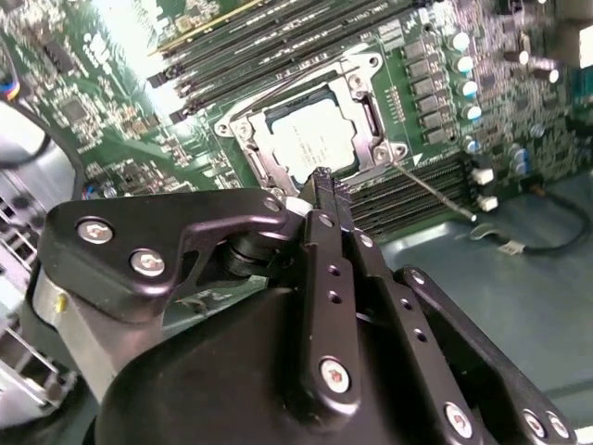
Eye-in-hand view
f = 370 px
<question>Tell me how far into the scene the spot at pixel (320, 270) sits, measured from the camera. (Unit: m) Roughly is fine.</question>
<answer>0.09 m.</answer>
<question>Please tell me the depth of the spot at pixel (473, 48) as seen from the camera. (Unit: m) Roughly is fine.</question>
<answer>0.20 m.</answer>
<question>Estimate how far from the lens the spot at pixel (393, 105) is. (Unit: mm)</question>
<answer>214 mm.</answer>
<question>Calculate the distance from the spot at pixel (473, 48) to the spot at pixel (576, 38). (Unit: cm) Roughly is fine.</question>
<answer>5 cm.</answer>
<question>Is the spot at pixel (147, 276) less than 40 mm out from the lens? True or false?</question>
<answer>False.</answer>
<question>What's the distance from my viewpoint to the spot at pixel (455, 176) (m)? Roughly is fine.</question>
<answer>0.23 m.</answer>
